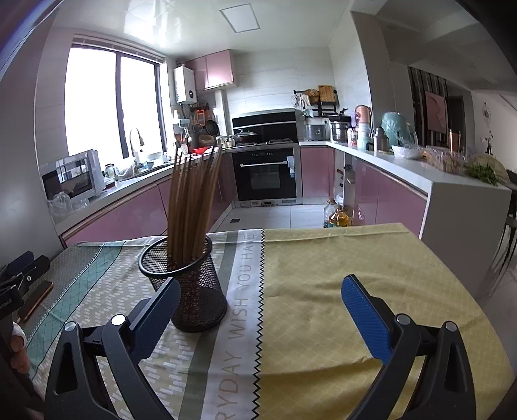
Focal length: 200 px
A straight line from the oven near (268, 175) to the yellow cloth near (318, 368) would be 234 centimetres long.
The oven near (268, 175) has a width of 81 centimetres.
